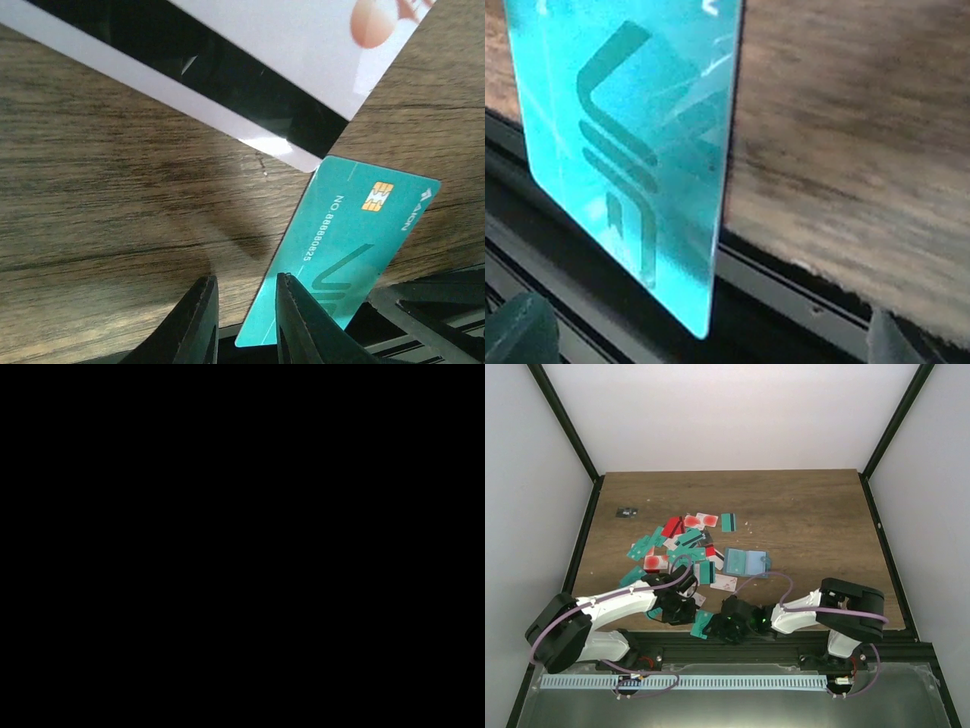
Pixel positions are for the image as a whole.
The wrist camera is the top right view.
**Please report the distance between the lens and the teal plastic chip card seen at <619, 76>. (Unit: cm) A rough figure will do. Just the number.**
9

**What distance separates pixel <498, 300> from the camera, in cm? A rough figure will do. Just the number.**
23

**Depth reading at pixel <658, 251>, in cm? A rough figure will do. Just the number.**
11

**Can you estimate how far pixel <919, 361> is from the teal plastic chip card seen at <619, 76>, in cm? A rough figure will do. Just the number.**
5

